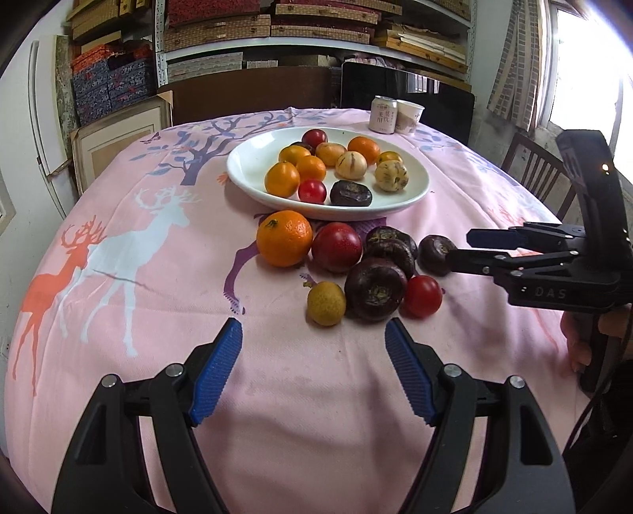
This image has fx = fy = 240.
Query: Can you tell whether the white plate near column 249, row 161 is farther from the camera or closer to it than the red fruit near column 337, row 247?
Result: Farther.
Query: To put the white plate near column 249, row 161 at the small yellow-brown round fruit near column 326, row 297, which way in the frame must it move? Answer with up or down.
Result: Down.
Query: What 3D move in camera directions (left/right, up/down, forward/back) takes the white plate near column 249, row 161 to the position of the glossy red tomato near column 313, row 191? Report lengths in cm.
Result: Right by 8.6 cm, down by 6.6 cm, back by 7.0 cm.
Query: The small yellow-brown round fruit near column 326, row 297 doesn't move, so does the glossy red tomato near column 313, row 191 have to travel farther from the camera or closer to the camera to get to it?
Result: Closer.
Query: As seen in the frame, should the white plate near column 249, row 161 be carried up or down to reach the red fruit near column 337, row 247?
Result: Down.
Query: Is the small yellow-brown round fruit near column 326, row 297 too wide for the fingers, given they open to 6.1 cm? True or false?
Result: False.
